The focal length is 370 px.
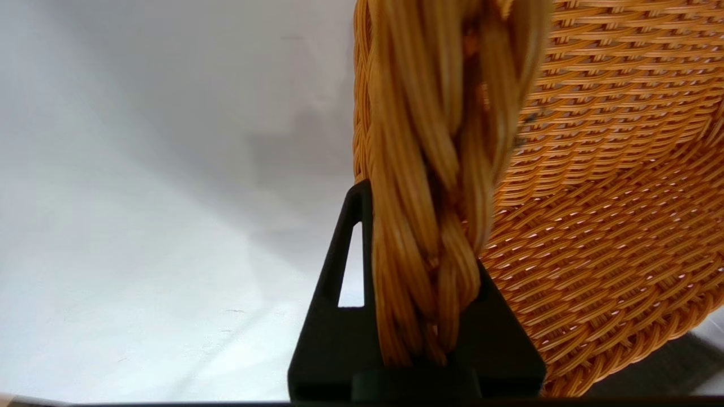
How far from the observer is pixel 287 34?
0.473 feet

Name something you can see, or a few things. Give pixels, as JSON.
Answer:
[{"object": "orange-tan basket", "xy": [593, 198]}]

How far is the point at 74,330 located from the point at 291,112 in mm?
162

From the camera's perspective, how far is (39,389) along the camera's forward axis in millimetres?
204

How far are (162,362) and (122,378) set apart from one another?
24 millimetres

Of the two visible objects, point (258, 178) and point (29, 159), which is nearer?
point (29, 159)

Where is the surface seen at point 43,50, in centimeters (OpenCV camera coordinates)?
(-10.6, -5.2, 11.9)

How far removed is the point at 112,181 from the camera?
0.498ft

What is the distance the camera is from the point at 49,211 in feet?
0.49

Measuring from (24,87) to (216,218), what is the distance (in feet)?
0.28

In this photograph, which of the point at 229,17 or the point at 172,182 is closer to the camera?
the point at 229,17

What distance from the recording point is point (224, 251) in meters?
0.20

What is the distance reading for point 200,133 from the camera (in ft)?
0.51

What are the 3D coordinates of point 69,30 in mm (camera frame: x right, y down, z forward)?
(-97, -58, 118)

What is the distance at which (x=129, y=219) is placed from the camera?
0.17 meters

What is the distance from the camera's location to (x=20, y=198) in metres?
0.14

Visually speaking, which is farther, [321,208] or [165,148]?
[321,208]

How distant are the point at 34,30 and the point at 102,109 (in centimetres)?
2.9
